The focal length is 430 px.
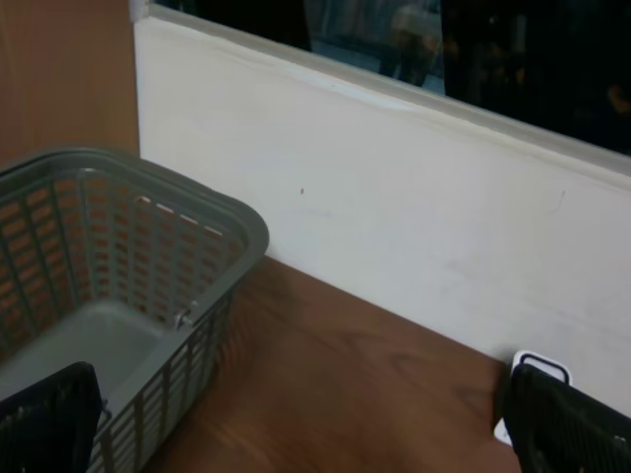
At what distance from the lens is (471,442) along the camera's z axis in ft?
2.036

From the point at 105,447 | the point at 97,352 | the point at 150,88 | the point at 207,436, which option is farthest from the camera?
the point at 150,88

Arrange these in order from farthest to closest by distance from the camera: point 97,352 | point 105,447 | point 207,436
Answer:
point 97,352, point 207,436, point 105,447

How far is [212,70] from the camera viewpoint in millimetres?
678

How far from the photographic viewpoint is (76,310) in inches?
24.51

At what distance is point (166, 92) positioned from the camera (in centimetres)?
73.6

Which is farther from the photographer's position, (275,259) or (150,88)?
(275,259)

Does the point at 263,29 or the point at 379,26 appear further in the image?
the point at 263,29

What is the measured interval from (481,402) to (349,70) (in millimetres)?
552

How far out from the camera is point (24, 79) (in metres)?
0.547

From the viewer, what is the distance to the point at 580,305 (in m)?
0.646

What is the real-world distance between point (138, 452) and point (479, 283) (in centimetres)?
53.7

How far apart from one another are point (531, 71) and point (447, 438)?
0.518 meters

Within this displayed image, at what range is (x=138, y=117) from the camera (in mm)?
783

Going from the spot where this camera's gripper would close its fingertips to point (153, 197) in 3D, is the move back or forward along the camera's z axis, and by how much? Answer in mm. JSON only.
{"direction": "forward", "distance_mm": 413}

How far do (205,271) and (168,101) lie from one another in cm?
37.5

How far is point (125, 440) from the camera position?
0.361m

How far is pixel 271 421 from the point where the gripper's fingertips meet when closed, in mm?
537

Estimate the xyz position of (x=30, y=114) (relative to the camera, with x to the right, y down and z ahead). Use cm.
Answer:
(-39.6, -16.9, 57.4)

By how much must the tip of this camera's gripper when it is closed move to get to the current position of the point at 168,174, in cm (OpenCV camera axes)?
(-16.9, -10.8, 40.3)

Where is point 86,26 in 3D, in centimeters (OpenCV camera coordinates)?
(-33.6, -30.7, 60.7)

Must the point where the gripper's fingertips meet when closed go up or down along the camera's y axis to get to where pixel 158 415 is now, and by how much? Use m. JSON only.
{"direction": "down", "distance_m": 0.146}

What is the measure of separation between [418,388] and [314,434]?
19.1 cm

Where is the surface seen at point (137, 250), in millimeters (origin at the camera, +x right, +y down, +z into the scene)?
(-243, 19, 572)

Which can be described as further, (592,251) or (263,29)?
(263,29)

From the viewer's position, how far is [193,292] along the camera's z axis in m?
0.558

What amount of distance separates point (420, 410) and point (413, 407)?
1.1 cm
